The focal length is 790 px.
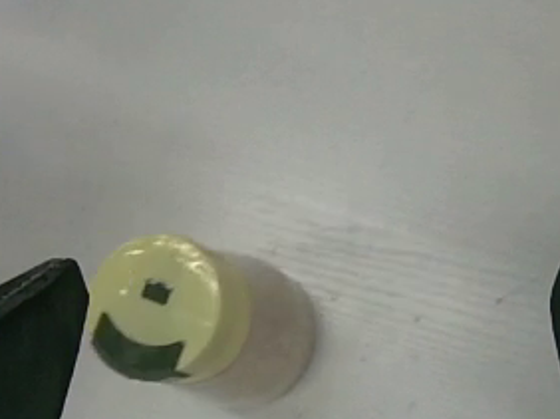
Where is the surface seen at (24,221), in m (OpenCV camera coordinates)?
(-0.124, 0.005, 0.387)

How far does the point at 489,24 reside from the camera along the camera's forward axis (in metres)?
0.352

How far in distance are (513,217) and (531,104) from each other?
5.2cm

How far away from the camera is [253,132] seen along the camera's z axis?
1.210ft

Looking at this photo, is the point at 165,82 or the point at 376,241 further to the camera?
the point at 165,82

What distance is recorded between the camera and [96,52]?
0.400 m

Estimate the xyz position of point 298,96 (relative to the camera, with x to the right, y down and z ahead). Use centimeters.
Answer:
(0.9, -5.4, 36.7)

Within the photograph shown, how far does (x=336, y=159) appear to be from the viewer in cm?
35.6

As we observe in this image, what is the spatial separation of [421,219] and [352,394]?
3.14 inches

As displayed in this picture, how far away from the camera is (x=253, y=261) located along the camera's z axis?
35.3 centimetres

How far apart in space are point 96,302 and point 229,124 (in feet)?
0.466

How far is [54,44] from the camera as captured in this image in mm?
407

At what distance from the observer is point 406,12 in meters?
0.364

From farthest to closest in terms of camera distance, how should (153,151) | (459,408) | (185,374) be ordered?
1. (153,151)
2. (459,408)
3. (185,374)

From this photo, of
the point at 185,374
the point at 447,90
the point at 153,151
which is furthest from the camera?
the point at 153,151

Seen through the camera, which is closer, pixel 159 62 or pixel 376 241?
pixel 376 241

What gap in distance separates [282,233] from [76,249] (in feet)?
0.331

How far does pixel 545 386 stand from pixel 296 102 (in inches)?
6.51

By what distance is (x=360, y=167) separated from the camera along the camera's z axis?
352 mm

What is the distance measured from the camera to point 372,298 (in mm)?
337

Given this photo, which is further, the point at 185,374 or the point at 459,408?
the point at 459,408

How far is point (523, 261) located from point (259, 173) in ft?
0.406

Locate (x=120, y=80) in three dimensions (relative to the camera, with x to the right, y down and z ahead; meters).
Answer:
(-0.079, -0.065, 0.393)
